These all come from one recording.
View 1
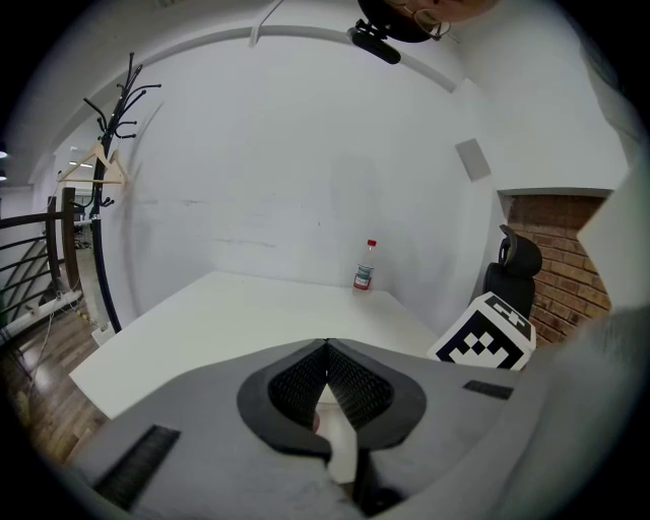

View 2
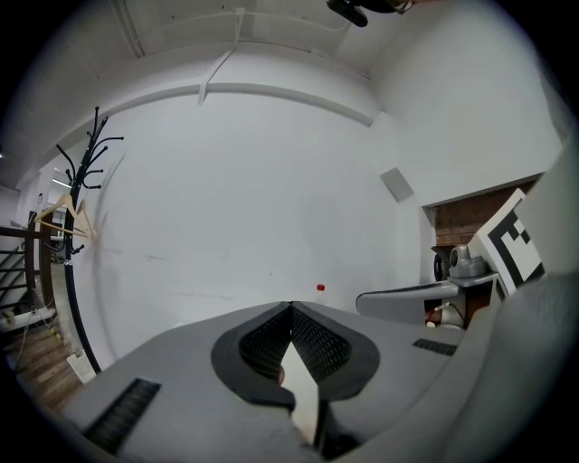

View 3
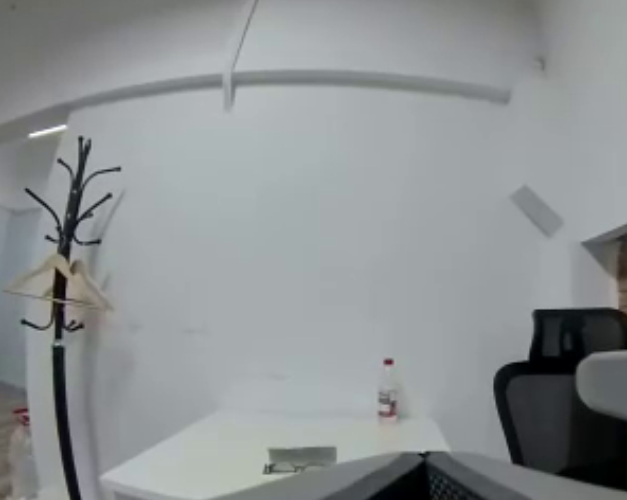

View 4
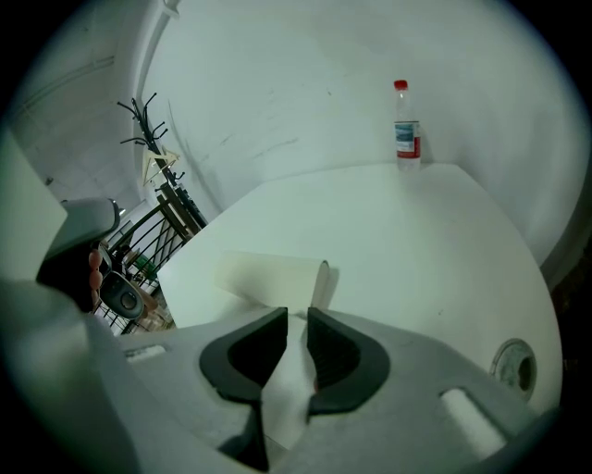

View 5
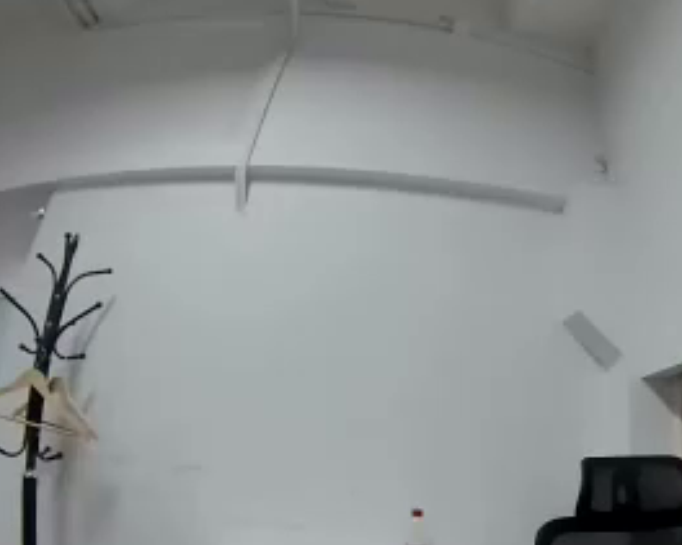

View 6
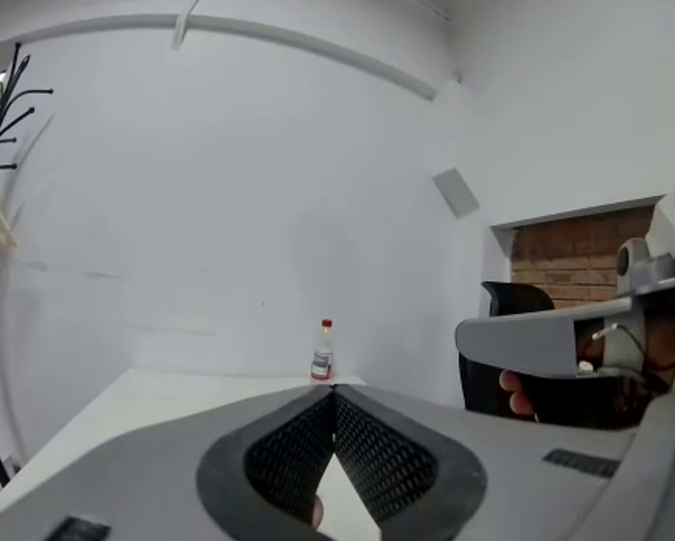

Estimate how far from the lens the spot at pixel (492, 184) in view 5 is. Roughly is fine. 150cm.
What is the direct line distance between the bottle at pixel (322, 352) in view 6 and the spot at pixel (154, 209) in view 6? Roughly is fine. 75cm.
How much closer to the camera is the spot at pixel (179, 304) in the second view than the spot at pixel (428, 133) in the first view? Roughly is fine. 10cm.
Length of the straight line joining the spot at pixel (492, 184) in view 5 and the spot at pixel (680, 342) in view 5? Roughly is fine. 93cm.
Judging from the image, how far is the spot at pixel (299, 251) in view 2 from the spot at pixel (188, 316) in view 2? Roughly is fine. 64cm.
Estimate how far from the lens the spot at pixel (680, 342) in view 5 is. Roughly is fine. 84cm.
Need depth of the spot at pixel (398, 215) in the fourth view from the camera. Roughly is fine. 21cm.
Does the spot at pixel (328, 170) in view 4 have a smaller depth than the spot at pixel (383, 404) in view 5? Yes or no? Yes.
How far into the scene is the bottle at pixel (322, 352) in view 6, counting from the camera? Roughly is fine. 74cm.
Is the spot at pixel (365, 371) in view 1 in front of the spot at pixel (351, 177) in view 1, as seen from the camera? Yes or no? Yes.
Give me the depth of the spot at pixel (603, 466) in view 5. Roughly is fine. 72cm.
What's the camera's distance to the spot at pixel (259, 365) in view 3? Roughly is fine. 124cm.
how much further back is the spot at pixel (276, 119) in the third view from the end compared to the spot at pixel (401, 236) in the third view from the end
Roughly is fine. 29cm.
